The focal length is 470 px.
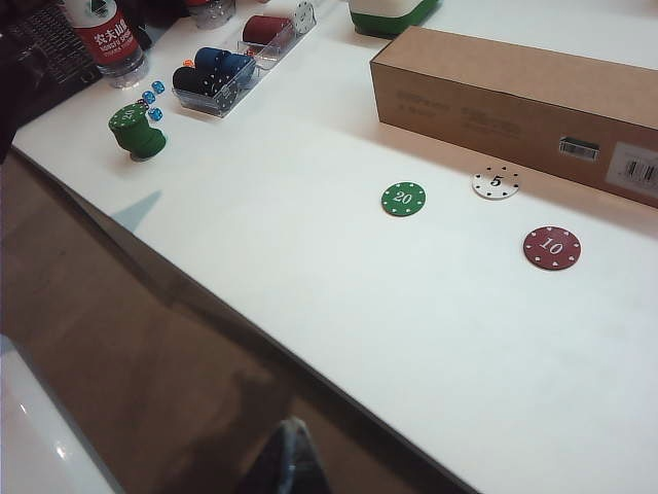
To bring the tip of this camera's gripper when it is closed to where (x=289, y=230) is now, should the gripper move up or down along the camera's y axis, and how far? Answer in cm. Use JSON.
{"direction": "up", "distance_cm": 5.1}

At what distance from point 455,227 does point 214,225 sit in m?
0.22

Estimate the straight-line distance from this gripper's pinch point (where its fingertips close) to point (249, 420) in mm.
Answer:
1035

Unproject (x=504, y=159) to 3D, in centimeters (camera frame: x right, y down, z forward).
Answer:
(14.9, -7.6, 41.2)

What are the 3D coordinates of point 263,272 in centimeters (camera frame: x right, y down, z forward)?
(-6.1, 2.3, 39.9)

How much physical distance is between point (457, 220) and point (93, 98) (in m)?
0.55

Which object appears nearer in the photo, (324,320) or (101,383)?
(324,320)

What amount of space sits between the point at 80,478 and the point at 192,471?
81.3 centimetres

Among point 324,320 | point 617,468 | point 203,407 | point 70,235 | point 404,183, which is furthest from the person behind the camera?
point 70,235

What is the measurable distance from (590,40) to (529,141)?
0.19 metres

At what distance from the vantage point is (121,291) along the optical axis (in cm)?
139.0

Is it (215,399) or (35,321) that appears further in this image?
(35,321)

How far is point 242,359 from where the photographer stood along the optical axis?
1.15m

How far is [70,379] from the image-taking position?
4.085 ft

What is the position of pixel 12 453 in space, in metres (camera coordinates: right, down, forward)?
(-0.214, 0.138, 0.310)

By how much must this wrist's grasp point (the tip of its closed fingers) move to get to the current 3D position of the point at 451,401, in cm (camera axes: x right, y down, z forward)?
(8.4, 6.3, 20.5)

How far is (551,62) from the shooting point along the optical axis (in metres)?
0.37

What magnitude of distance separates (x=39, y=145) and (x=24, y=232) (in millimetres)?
1289

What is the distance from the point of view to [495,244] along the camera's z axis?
363 millimetres

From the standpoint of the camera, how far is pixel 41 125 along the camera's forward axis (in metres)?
0.65

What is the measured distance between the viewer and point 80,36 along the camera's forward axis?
1.952 ft

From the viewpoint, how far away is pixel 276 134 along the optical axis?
512 mm

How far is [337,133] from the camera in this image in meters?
0.49

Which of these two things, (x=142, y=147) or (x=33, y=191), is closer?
(x=142, y=147)

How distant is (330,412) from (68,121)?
2.425 ft

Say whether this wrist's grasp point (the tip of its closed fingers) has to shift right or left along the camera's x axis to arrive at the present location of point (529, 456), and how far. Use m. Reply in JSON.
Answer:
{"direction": "right", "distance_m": 0.122}

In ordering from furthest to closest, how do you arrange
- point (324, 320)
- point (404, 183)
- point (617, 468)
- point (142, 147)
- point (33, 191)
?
point (33, 191)
point (142, 147)
point (404, 183)
point (324, 320)
point (617, 468)
